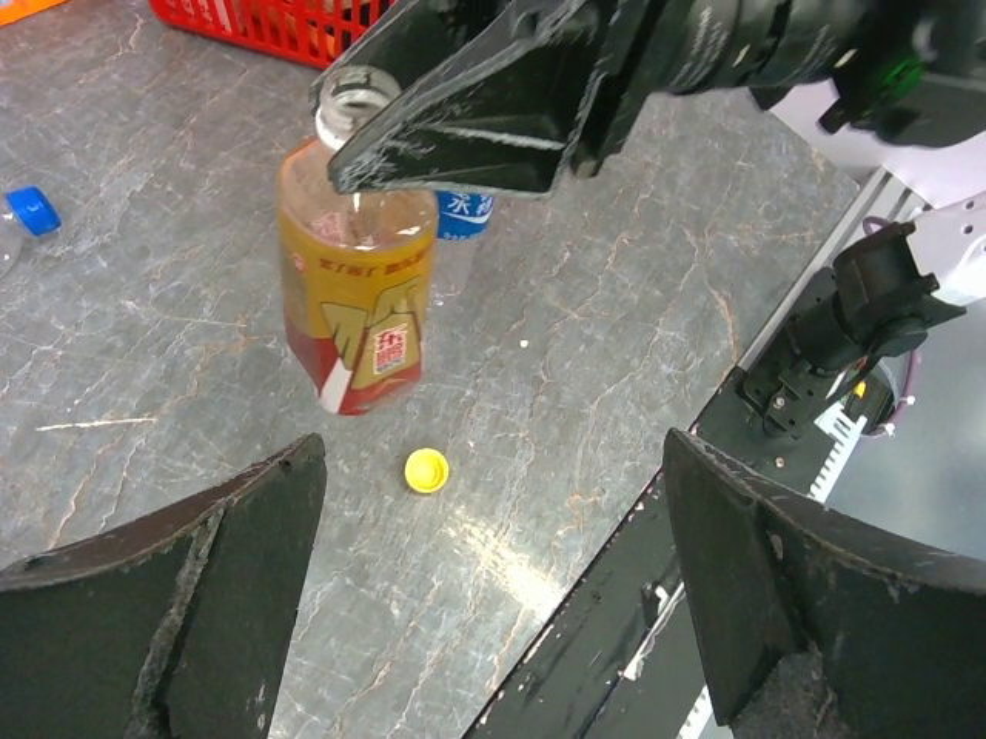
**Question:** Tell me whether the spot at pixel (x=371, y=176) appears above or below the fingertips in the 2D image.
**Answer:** In the 2D image, the spot at pixel (x=371, y=176) is above the fingertips.

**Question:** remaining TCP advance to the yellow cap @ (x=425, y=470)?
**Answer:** Estimated 14.5 cm.

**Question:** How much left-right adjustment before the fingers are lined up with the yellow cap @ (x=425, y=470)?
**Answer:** 5.2 cm to the left or so.

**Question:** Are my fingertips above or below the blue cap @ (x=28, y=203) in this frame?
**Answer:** The fingertips appear below the blue cap @ (x=28, y=203) in the frame.

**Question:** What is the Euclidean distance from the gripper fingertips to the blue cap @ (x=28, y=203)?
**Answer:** About 41.2 cm.

